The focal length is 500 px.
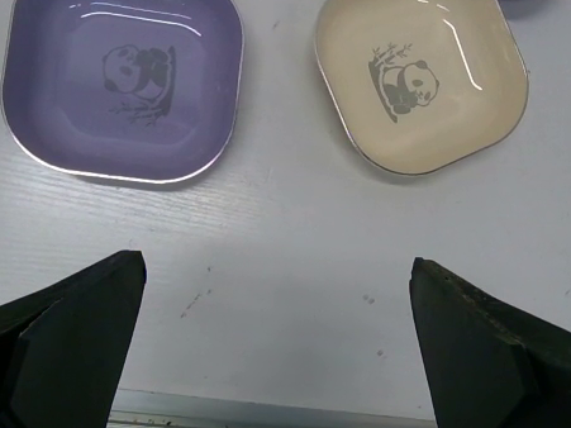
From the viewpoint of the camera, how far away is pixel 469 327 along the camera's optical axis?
3.92 inches

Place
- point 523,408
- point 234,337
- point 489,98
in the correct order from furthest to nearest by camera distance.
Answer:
point 489,98 → point 234,337 → point 523,408

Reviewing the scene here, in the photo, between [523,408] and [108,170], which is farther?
[108,170]

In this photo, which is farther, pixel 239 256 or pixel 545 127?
pixel 545 127

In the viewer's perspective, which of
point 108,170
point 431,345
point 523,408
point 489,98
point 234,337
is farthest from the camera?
point 489,98

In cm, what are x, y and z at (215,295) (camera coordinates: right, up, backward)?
(-4.8, -5.7, -34.6)

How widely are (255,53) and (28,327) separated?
302 mm

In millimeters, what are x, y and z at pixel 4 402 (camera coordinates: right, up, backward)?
(-45, -30, -80)

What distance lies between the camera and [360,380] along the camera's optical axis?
14.13 inches

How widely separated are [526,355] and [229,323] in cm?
28.6

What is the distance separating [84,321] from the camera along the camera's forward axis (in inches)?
4.33

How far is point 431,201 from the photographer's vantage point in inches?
14.64

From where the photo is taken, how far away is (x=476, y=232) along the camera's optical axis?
376mm

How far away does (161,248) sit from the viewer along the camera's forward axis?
0.342 meters

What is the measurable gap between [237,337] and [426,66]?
9.63 inches

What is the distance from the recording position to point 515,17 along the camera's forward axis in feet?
1.277

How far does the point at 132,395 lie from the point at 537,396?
31.6 cm

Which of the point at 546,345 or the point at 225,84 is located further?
the point at 225,84

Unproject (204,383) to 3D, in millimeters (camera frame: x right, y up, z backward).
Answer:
(-56, -116, -343)

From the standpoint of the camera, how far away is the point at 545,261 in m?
0.384

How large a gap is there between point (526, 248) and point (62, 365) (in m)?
0.364

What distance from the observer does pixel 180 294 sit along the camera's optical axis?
34.3 centimetres

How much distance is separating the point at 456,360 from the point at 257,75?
28.7 cm
